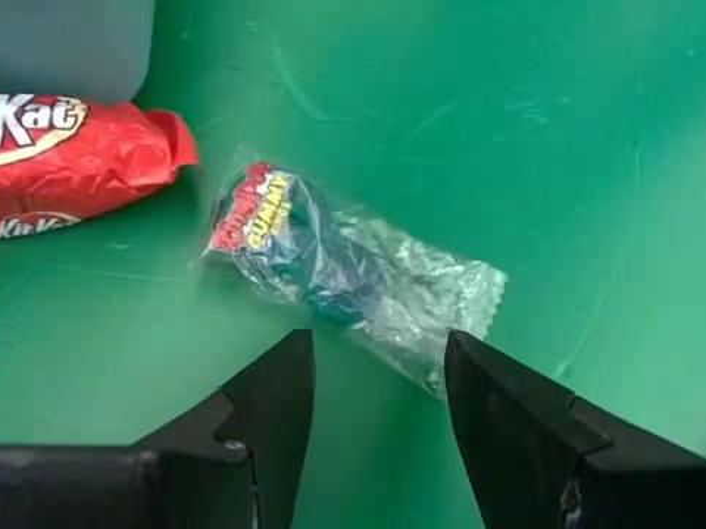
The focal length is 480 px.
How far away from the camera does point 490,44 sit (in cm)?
17.9

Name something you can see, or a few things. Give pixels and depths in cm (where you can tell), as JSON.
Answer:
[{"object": "clear-wrapped candy", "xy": [346, 279]}, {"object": "red KitKat candy", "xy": [2, 140], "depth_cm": 8.8}]

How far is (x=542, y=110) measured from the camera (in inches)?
6.64

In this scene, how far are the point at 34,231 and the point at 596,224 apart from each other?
0.15 meters

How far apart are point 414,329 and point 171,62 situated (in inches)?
4.17

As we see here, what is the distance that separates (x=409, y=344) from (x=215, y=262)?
5.1cm

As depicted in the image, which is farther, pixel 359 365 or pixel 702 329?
pixel 702 329

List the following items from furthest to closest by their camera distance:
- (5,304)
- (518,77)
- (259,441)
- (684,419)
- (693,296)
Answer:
(518,77) → (693,296) → (684,419) → (5,304) → (259,441)

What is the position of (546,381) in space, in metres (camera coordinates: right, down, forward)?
(0.032, 0.019, 0.081)

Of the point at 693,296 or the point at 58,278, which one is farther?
the point at 693,296

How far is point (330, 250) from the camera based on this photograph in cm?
11.5

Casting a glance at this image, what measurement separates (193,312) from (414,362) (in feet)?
0.17

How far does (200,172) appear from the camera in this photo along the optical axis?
0.12 m

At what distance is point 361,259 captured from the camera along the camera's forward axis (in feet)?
0.39

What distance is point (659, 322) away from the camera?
138mm

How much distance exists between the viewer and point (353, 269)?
0.381ft

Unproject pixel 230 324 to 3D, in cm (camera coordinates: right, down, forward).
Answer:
(-2.8, 1.4, 10.8)

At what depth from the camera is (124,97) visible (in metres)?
0.12
